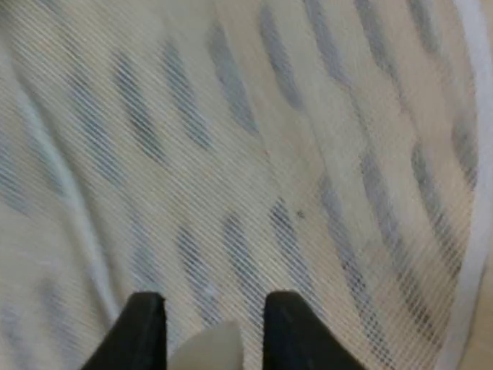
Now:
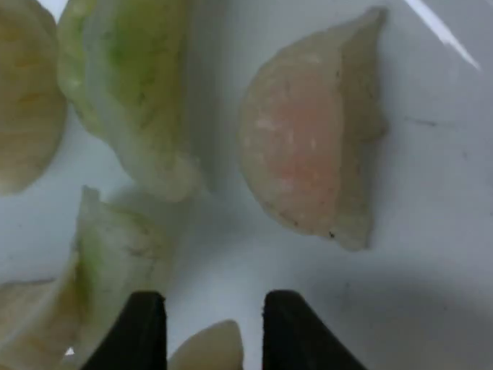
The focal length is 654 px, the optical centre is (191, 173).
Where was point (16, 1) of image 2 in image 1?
out of view
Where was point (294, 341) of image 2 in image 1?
on the gripper
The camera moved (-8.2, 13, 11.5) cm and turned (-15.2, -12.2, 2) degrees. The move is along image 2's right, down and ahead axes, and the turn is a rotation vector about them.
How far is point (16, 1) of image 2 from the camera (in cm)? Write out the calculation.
Match in image 1: out of view, so can't triangulate
Depth by eye ~ 12.6 cm
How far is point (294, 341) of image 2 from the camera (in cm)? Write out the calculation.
Match in image 1: it moves with the camera, so can't triangulate
Depth by eye ~ 9.5 cm
